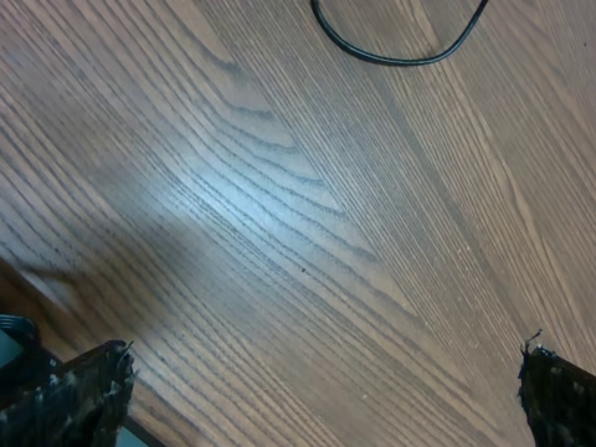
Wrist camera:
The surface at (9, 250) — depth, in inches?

~9.6 in.

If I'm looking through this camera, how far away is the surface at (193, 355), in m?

~0.285 m.

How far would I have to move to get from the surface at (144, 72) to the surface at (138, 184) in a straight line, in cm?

~7.0 cm.

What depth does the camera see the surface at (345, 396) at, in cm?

~33.2 cm.

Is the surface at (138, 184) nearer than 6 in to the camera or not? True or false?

False.

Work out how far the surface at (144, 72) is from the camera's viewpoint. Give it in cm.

~26.0 cm.

